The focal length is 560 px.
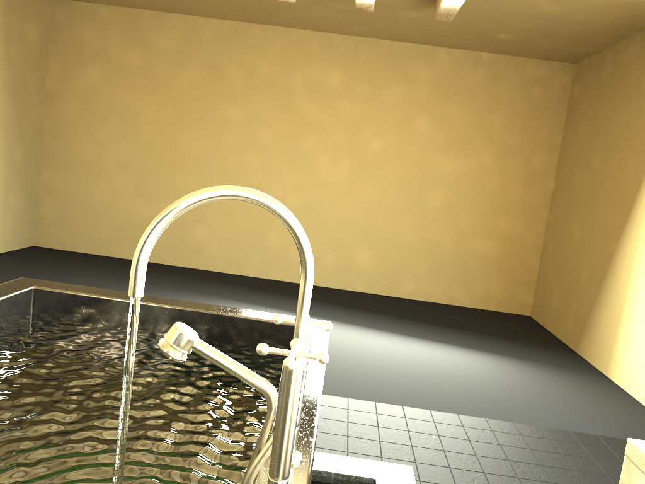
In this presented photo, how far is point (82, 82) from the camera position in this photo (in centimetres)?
597

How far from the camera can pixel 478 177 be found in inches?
231

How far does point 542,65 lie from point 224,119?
3.34m

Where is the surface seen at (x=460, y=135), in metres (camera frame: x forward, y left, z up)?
(5.84, -1.45, 1.02)

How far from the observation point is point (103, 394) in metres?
1.36

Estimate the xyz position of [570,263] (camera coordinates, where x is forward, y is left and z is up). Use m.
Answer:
(5.15, -2.29, -0.27)

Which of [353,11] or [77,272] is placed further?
[77,272]

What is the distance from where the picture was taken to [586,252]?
4.85m

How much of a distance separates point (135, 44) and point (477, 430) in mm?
5065

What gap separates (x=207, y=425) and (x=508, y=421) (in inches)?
92.5

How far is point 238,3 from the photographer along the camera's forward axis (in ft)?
16.9

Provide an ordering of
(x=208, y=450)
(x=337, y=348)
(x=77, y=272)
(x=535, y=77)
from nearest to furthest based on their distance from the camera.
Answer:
(x=208, y=450) < (x=337, y=348) < (x=77, y=272) < (x=535, y=77)

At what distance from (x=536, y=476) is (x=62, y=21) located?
604 cm

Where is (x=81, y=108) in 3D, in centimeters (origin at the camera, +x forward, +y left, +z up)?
(600, 259, 134)

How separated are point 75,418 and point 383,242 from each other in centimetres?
491

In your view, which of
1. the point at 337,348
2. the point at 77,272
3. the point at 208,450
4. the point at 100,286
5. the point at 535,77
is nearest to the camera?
the point at 208,450

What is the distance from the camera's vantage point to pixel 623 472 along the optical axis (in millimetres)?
2121

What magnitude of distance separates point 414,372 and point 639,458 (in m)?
1.79

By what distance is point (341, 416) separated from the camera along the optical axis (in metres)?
2.90

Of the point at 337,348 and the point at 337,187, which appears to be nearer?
the point at 337,348

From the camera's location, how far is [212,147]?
598 cm

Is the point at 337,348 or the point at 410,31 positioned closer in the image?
the point at 337,348

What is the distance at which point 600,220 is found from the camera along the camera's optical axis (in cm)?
467
